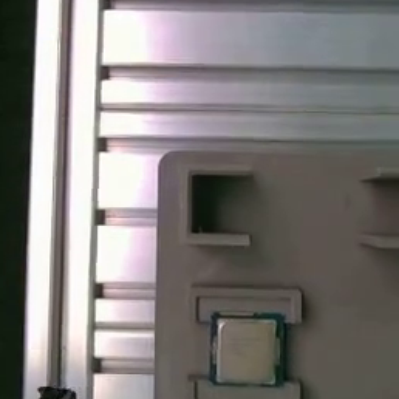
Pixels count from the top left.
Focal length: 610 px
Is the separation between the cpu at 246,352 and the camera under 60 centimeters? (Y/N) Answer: Y.
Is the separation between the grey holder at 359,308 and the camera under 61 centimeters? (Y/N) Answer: Y.
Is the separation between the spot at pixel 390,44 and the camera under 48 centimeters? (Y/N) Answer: Y.
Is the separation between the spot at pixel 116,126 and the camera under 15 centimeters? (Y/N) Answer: N.
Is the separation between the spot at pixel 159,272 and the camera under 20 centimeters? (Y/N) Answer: N.
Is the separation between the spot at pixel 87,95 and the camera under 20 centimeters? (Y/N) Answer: N.
